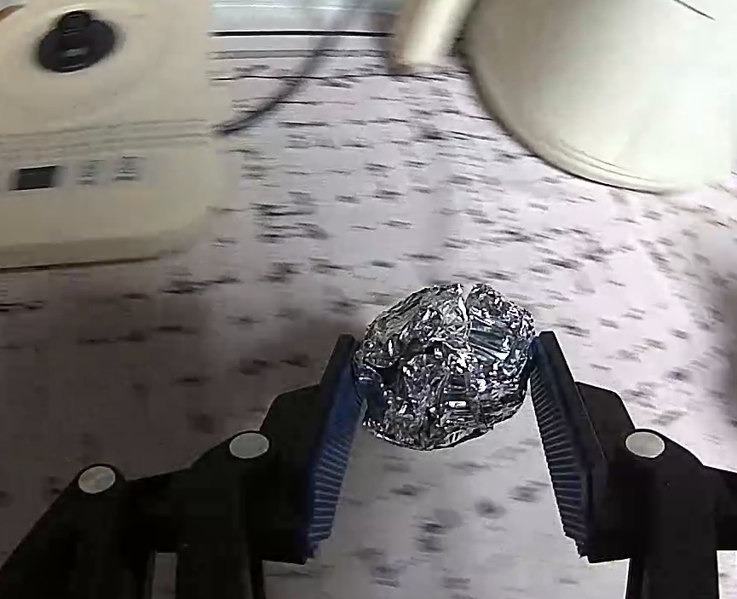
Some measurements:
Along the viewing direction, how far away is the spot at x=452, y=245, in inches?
Roughly 10.0 in.
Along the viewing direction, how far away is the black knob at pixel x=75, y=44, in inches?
Roughly 9.3 in.
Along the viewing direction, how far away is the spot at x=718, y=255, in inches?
Roughly 11.6 in.
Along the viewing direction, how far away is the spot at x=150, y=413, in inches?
Roughly 7.1 in.
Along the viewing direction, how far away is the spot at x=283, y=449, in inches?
Roughly 3.2 in.
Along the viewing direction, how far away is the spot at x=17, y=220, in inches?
Roughly 7.1 in.
